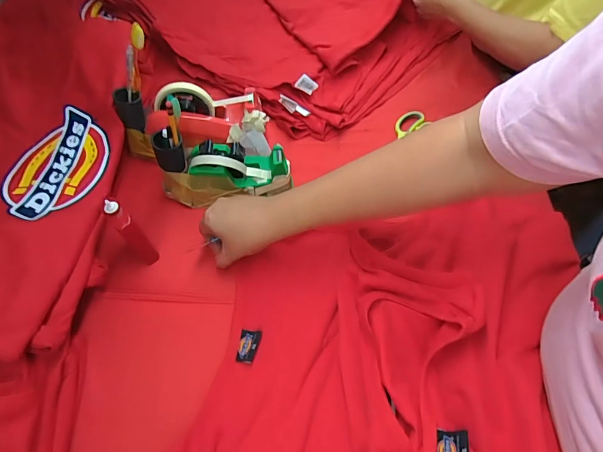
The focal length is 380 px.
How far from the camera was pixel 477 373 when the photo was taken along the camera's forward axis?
0.43 metres

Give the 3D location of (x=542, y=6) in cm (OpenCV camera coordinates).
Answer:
(40.0, -36.4, 63.8)

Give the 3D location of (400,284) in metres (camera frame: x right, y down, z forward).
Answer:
(0.122, 0.073, 0.474)

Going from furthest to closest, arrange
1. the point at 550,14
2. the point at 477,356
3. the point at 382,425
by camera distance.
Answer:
the point at 550,14, the point at 477,356, the point at 382,425

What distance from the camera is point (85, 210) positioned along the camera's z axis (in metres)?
0.51

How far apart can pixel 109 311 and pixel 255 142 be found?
1.084 ft

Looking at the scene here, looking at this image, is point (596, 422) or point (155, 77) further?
point (155, 77)

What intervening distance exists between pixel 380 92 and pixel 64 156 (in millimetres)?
549

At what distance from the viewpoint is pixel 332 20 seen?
0.79 meters

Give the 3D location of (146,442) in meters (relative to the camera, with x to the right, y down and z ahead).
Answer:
(-0.178, 0.250, 0.442)

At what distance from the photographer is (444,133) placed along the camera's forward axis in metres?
0.36

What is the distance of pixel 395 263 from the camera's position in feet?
1.61

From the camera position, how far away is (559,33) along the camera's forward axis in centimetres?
58.2

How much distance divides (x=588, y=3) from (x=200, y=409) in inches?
29.77

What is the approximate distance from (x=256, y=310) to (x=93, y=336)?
20.7cm

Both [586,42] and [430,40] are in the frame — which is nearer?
[586,42]

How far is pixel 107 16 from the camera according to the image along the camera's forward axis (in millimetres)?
920

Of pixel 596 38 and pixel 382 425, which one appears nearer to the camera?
pixel 596 38

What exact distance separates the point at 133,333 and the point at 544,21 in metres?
0.77

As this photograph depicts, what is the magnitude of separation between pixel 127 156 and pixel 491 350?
0.61m

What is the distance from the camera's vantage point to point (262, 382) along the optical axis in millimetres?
456

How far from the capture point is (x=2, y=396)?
36.8 cm

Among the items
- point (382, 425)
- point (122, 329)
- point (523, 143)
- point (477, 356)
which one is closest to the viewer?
point (523, 143)
